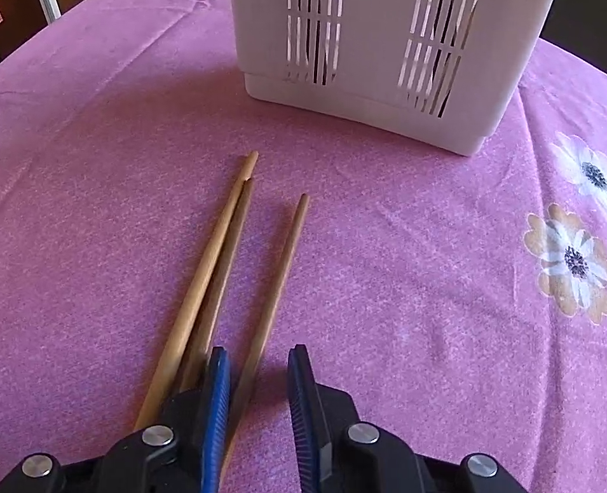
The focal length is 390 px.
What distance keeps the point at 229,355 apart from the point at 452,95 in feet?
0.478

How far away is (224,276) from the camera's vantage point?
0.467ft

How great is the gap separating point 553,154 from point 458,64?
0.103m

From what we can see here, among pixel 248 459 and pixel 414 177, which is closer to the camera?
pixel 248 459

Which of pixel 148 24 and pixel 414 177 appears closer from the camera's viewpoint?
pixel 414 177

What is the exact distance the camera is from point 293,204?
0.164 meters

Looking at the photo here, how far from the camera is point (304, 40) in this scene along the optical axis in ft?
0.530

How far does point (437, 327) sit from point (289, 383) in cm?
6.3

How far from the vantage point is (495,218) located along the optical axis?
0.170m

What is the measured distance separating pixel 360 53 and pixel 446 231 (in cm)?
8.7

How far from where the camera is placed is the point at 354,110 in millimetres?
189

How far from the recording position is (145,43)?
9.50 inches

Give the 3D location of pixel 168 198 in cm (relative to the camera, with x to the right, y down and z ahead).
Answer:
(-5.8, -2.1, 16.3)

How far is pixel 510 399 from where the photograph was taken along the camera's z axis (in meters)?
0.124

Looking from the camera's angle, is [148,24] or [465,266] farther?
[148,24]

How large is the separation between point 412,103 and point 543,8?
3.15 inches

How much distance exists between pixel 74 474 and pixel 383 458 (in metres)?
0.064

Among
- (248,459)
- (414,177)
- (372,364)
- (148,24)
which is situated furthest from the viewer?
(148,24)

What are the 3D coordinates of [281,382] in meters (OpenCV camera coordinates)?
(-0.007, 0.045, 0.124)

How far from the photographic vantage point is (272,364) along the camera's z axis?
12.7 cm

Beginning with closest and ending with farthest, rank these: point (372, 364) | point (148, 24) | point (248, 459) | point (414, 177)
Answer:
1. point (248, 459)
2. point (372, 364)
3. point (414, 177)
4. point (148, 24)

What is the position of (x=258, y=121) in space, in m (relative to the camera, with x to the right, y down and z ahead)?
(-0.022, -0.064, 0.193)

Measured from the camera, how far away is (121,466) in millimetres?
61
